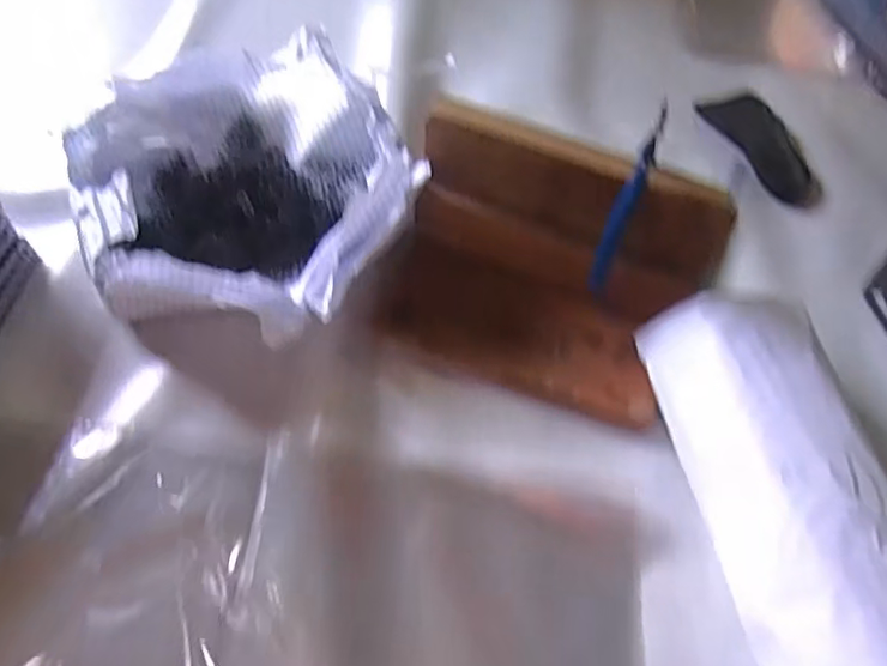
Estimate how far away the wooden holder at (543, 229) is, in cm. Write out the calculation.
Edge pixels: (425, 129), (733, 229)
Physical size: about 21.9 cm
Size in the image = sqrt((733 - 425)^2 + (229 - 129)^2) = 324 px
Focal length: about 710 px
Depth = focal length * physical size / size in the image = 710 * 21.9 / 324 = 48.0 cm
